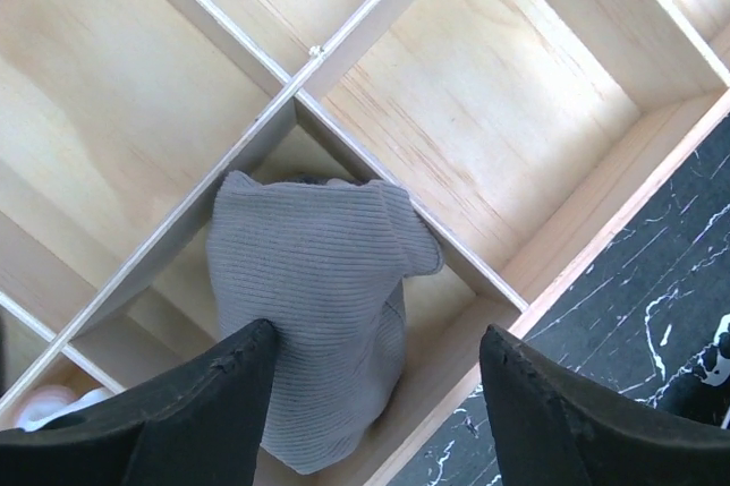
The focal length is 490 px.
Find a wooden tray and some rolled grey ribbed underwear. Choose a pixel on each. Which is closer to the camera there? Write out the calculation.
Wooden tray: at (546, 272), depth ≈ 17.9 cm
Rolled grey ribbed underwear: at (313, 283), depth ≈ 14.4 cm
Depths: 14.4 < 17.9
Closer: rolled grey ribbed underwear
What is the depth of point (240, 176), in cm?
15.8
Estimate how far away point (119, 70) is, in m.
0.187
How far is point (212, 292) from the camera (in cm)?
20.0
